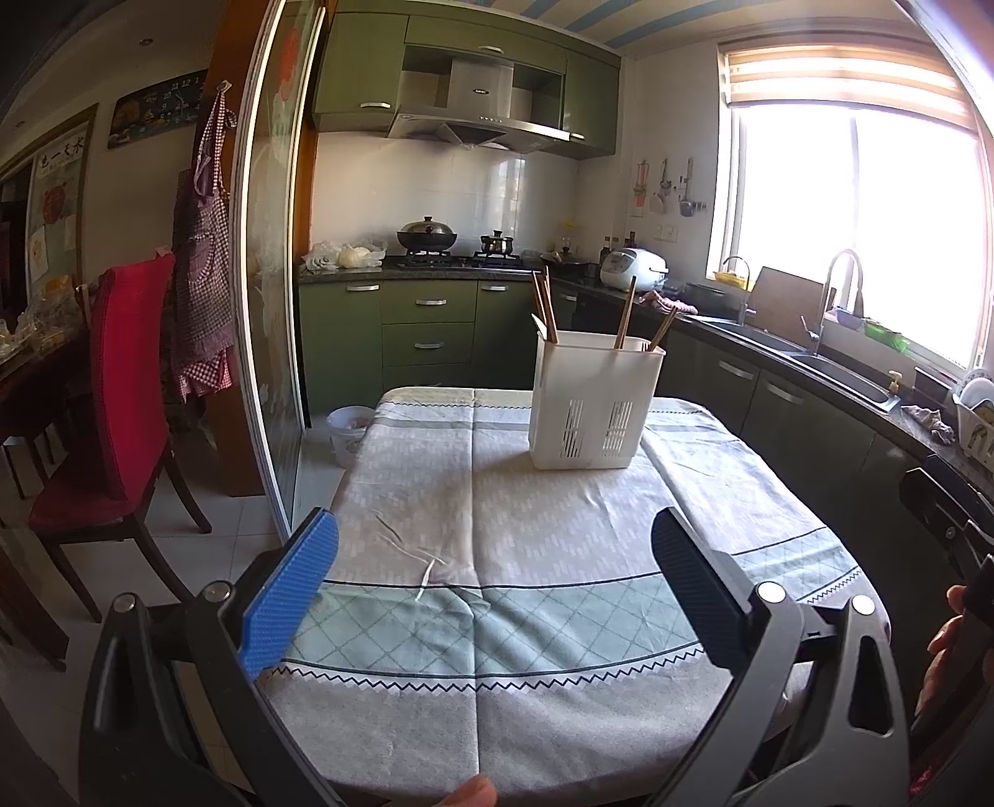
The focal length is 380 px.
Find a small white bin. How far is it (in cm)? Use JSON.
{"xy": [591, 396], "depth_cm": 41.7}
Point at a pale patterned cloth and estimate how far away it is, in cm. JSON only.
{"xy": [495, 620], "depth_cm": 26.3}
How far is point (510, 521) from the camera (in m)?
0.372
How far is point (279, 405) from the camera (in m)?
1.217
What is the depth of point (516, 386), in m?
2.198
